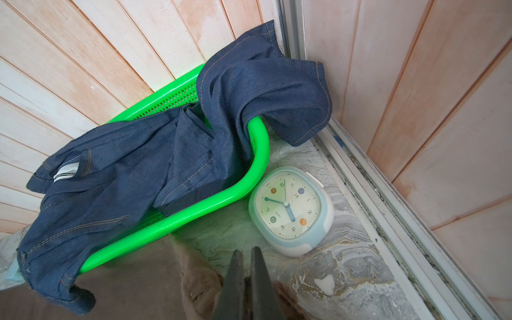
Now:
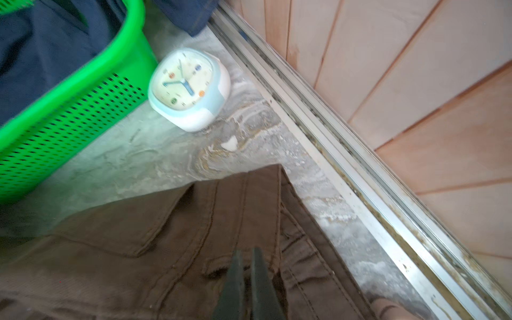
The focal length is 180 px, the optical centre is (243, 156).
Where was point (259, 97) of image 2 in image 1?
[364, 237]
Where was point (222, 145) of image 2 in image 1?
[316, 281]
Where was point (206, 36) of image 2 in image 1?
[307, 149]
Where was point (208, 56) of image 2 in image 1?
[313, 181]
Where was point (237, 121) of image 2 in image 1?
[335, 257]
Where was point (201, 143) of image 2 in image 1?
[291, 267]
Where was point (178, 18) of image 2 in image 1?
[286, 134]
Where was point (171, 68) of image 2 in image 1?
[274, 183]
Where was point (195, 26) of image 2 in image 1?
[298, 140]
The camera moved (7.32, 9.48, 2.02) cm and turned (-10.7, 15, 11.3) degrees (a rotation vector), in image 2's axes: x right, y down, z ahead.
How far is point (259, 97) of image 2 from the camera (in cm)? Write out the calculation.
Same point in image 1: (364, 237)
Lens distortion: small, but non-square pixels can throw off triangulation
Depth ≈ 23.6 cm
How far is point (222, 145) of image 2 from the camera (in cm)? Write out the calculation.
Same point in image 1: (316, 281)
Lens distortion: small, but non-square pixels can throw off triangulation
Depth ≈ 22.9 cm
